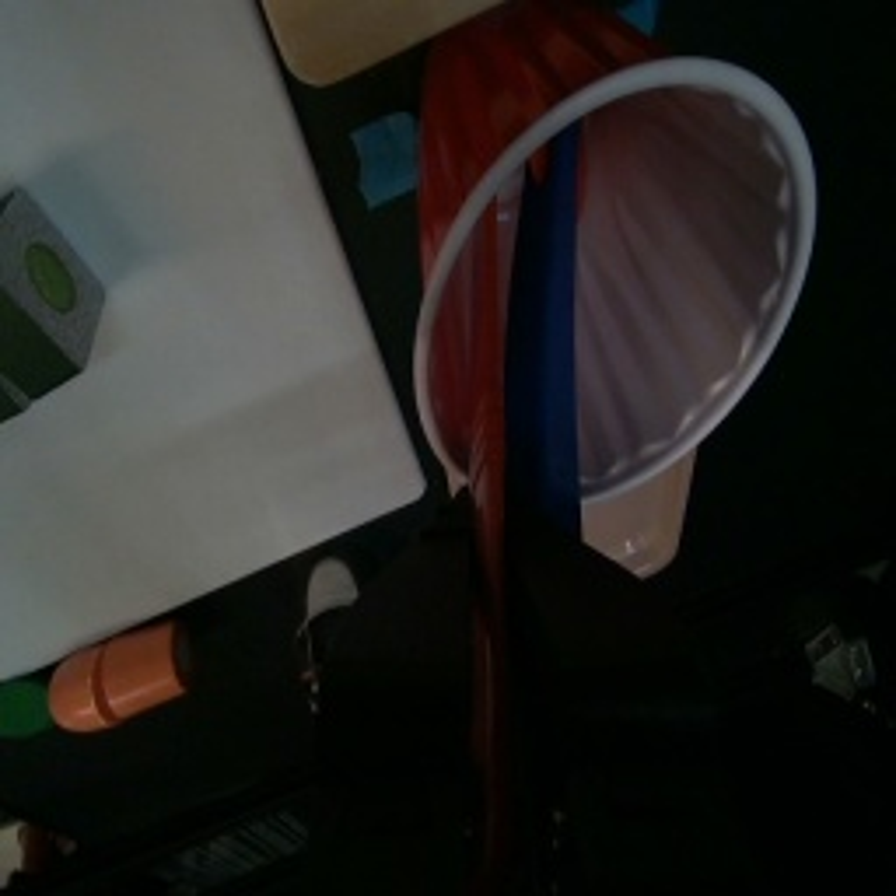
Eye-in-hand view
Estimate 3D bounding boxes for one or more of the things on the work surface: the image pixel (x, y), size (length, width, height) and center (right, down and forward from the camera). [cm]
- green round object: [47, 271], [1.8, 0.3, 2.6], [-14.3, -4.9, 19.9] cm

